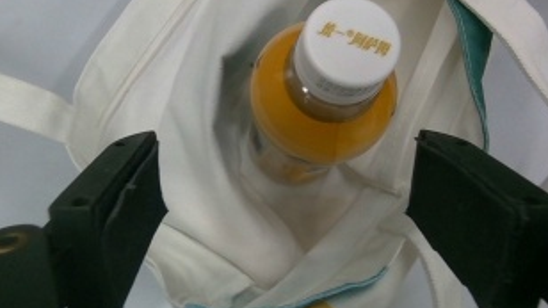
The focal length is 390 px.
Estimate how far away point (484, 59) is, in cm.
20.7
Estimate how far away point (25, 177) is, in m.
0.258
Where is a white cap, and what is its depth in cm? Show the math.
Location: (347, 48)
Edge pixels: (326, 101), (368, 1)
Span in the image = √((368 - 326)² + (101 - 1)²) = 108 px
Physical span ≈ 3.2 cm
Depth = focal length · physical span / span in the image = 390 · 3.2 / 108 = 11.6 cm
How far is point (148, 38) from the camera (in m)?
0.256
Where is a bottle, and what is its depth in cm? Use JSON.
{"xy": [322, 91], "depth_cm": 12.1}
